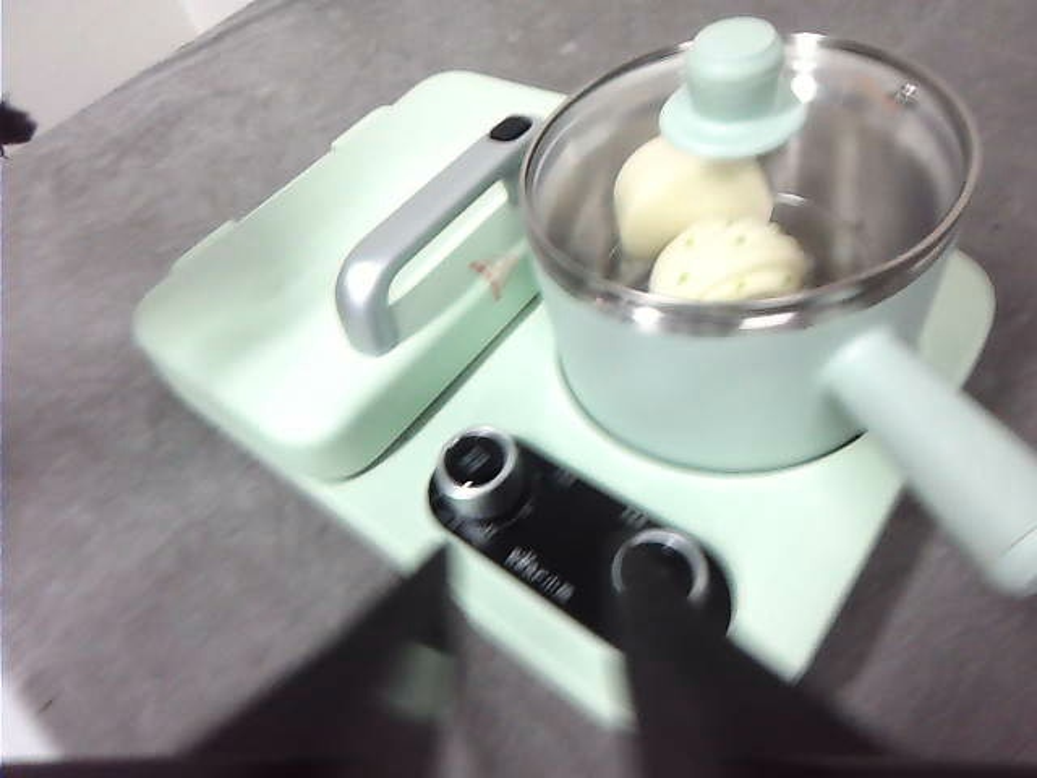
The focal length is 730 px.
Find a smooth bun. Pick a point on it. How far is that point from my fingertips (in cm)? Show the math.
Where the fingertips would meet: at (537, 561), depth ≈ 12.3 cm
Smooth bun: at (689, 193), depth ≈ 29.4 cm
Ahead = object depth − fingertip depth = 29.4 − 12.3 = 17.1 cm
Right of the fingertips ≈ 6.3 cm
Down from the fingertips ≈ -10.7 cm
Total distance = √(ahead² + right² + down²) = √(17.1² + 6.3² + (-10.7)²) = 21.1 cm
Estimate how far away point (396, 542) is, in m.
0.297
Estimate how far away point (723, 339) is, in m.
0.230
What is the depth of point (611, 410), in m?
0.293
